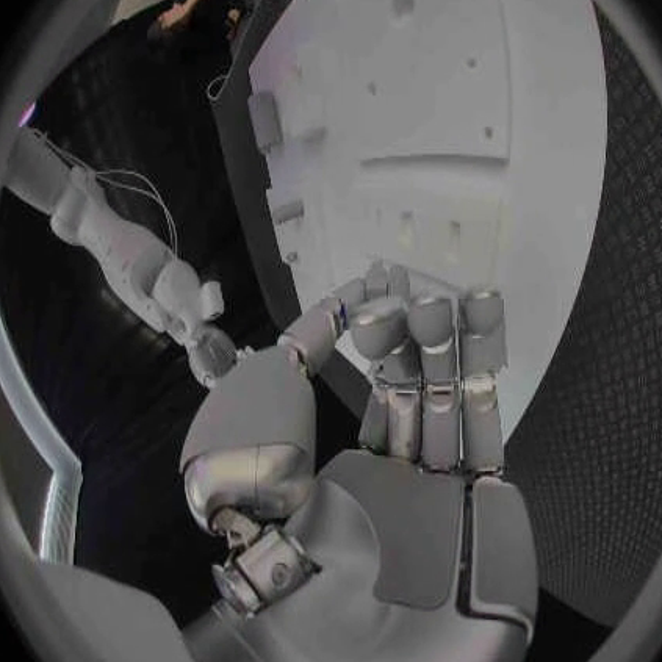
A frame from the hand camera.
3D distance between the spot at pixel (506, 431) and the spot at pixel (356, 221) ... 20.4 cm.
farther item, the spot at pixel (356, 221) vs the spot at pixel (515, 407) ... The spot at pixel (356, 221).
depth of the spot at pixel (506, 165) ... 7.2 cm.
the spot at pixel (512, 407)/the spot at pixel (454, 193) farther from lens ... The spot at pixel (512, 407).
